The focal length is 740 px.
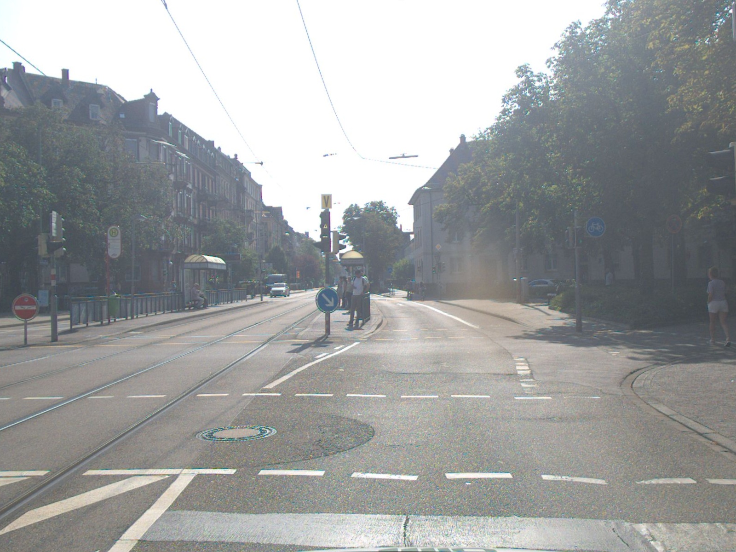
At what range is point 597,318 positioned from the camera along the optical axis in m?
25.9

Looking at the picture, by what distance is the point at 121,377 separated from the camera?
12.3 m

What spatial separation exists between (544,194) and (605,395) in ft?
69.0

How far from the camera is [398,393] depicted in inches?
393

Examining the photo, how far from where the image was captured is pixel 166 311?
35.9 metres

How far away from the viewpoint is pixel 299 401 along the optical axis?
30.7 feet

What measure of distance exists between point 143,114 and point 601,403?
71.0m

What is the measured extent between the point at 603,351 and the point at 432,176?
207 ft

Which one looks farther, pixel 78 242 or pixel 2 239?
pixel 78 242

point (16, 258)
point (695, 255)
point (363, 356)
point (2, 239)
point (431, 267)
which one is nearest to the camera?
point (363, 356)

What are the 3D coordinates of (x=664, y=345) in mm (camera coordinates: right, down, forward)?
(6559, 1465, 16180)

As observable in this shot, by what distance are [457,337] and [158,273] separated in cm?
5872

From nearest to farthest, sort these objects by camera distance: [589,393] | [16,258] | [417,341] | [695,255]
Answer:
[589,393] < [417,341] < [16,258] < [695,255]

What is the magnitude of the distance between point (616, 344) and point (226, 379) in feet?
31.0

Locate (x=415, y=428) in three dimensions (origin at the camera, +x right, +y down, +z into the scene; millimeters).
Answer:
(486, 1485, 7579)

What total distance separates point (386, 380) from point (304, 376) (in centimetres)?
138

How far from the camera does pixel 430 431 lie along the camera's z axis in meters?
7.47

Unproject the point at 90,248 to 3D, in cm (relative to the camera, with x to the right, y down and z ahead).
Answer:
(-1770, -170, 4814)

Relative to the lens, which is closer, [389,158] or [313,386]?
[313,386]

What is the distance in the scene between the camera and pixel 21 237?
45.6m

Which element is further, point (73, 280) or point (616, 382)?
point (73, 280)

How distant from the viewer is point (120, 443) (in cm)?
715

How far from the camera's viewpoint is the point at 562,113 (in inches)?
1063
